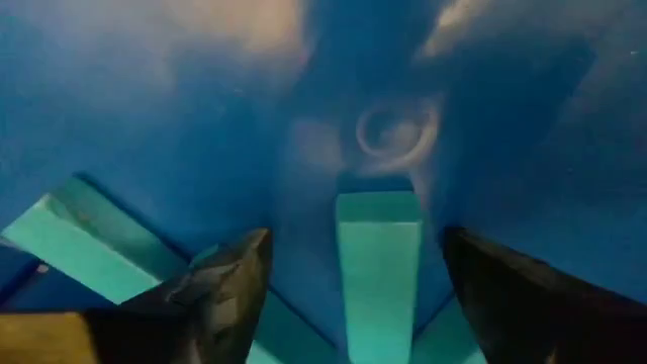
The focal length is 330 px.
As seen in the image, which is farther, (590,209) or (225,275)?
(590,209)

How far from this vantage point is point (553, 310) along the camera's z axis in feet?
0.198

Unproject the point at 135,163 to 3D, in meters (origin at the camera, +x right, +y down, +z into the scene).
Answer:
(-0.059, -0.006, 0.099)

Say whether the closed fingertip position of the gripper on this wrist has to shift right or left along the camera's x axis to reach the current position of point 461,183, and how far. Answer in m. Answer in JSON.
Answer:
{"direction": "right", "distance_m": 0.029}

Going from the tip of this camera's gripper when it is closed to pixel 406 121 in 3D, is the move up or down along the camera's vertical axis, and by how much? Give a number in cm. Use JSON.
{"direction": "up", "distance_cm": 3.5}

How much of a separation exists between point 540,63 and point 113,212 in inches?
5.05

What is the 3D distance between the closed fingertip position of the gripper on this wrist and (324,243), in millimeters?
12

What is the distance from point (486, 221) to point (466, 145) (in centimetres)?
2.9

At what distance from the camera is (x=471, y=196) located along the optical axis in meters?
0.099

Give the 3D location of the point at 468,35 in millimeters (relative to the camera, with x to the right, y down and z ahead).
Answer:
(33, -35, 76)

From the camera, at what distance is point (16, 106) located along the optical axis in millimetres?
92

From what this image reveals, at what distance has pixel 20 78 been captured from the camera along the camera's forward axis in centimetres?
8.7

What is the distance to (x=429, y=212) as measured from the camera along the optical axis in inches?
4.05

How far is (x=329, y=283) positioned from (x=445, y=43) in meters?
0.088

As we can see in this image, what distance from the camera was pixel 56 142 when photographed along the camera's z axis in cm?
9.7

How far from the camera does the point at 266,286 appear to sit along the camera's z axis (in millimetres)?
98

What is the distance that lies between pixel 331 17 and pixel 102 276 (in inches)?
3.91

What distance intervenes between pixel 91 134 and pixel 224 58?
0.049 meters

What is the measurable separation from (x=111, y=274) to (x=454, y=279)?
0.341 ft

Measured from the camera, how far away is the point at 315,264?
117 mm

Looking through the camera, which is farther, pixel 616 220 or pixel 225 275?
pixel 616 220

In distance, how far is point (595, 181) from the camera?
0.310 feet

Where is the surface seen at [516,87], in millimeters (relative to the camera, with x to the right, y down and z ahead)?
(47, -24, 82)

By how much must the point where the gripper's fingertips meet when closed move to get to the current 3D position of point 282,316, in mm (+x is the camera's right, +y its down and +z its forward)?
(-28, 32, 15)
